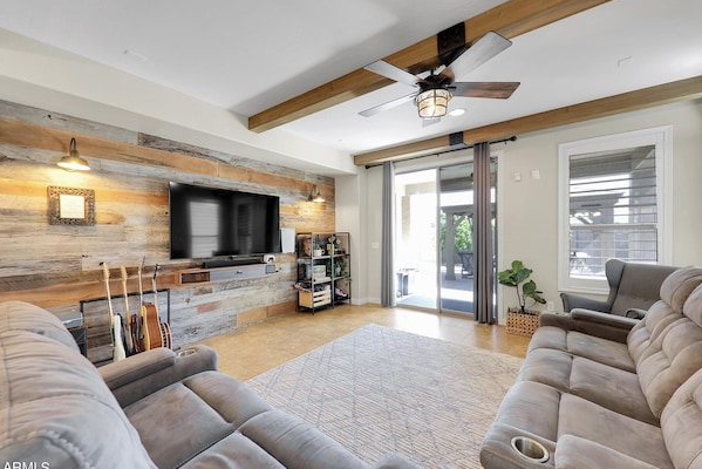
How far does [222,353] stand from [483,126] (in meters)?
4.45

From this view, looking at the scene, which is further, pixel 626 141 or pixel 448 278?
pixel 448 278

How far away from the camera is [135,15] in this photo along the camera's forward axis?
1.94 m

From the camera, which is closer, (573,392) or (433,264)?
(573,392)

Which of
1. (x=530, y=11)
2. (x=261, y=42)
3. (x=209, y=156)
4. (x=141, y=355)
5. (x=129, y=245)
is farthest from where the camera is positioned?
(x=209, y=156)

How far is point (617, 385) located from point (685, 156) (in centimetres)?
314

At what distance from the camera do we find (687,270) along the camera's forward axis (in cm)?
195

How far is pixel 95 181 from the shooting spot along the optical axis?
283cm

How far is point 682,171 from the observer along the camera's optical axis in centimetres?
326

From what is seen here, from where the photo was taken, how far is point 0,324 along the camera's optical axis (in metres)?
0.84

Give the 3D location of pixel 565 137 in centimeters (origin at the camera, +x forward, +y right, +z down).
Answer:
(384, 274, -123)

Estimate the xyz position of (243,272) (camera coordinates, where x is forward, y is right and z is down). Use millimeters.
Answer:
(3931, -1493, 530)

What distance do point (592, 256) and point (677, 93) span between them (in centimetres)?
185

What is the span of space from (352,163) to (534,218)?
3.03 meters

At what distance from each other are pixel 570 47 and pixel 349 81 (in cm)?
178

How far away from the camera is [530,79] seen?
2892 mm

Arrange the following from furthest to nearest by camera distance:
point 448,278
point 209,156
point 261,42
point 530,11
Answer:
1. point 448,278
2. point 209,156
3. point 261,42
4. point 530,11

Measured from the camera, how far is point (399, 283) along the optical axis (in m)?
5.74

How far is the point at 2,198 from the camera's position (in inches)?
92.9

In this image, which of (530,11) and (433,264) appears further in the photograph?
(433,264)

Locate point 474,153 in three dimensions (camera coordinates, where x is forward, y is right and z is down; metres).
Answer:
(4.44, 1.83, -1.21)

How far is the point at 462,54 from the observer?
1942 mm

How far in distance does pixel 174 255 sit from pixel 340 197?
3217 millimetres
